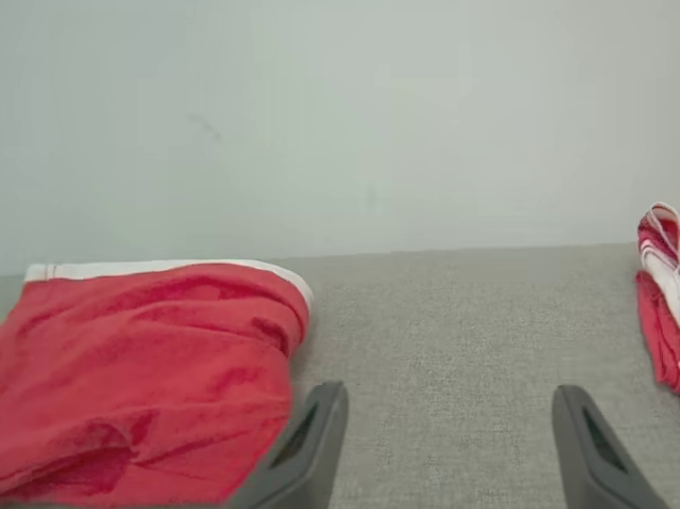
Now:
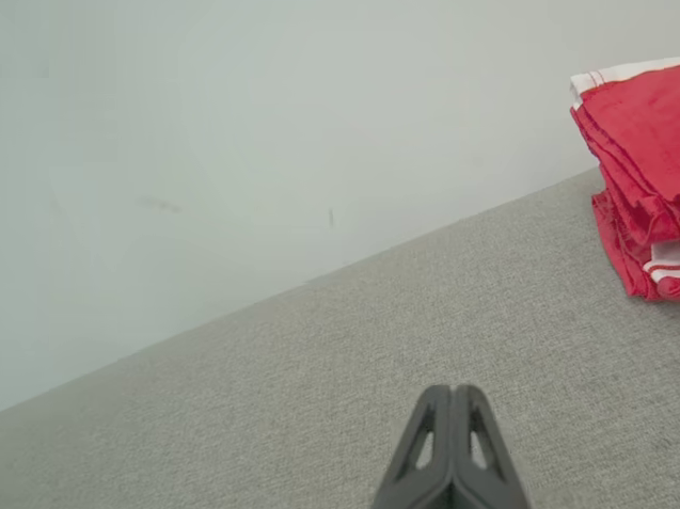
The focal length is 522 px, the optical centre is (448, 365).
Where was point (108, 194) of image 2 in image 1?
[160, 103]
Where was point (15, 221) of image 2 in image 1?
[57, 96]
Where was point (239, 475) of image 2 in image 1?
hidden
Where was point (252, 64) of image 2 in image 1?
[348, 31]
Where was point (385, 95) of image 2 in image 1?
[465, 106]
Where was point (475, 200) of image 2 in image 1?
[514, 232]
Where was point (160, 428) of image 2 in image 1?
hidden
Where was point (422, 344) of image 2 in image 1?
[442, 358]
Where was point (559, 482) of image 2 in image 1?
out of view
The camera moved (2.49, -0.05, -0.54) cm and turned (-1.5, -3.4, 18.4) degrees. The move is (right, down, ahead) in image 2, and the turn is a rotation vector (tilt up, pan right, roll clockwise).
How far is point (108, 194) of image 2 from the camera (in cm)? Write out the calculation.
In image 1: (160, 103)
Lens distortion: small
With the camera's turn undone = (160, 103) rotated by (1.5, 3.4, -18.4) degrees = (128, 193)
Disparity in x = 128 - 108 = 20 px
Pixels from centre = 128 - 448 = -320 px
Depth = (focal length * move right - pixels from centre * move ahead) / disparity = (522 * 2.49 - (-320) * (-0.54)) / 20 = (1299.78 - 172.8) / 20 = 1126.98 / 20 = 56.3 cm
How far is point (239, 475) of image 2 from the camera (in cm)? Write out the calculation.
In image 1: hidden, so can't triangulate
Depth by eye ≈ 25.5 cm
